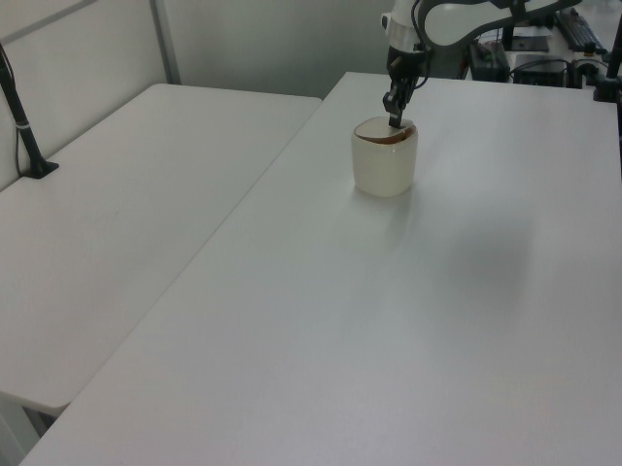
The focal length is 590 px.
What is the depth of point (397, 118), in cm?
123.3
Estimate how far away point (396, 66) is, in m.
1.13
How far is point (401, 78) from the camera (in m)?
1.14
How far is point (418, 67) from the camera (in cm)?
112.8
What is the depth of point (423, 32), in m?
0.97
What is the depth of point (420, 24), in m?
0.98
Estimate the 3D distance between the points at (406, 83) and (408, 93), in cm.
3.2
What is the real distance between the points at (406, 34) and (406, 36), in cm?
0.4
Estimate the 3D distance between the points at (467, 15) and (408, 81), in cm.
26.3
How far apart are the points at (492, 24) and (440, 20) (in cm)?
7.9
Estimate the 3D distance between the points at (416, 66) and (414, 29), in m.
0.08
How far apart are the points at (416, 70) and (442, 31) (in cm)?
18.3
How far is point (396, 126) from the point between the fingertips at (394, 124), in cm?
1.1
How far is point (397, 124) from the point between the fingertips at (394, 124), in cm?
1.4
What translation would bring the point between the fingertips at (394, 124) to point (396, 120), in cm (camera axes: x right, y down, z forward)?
0.0, -0.3, -2.6
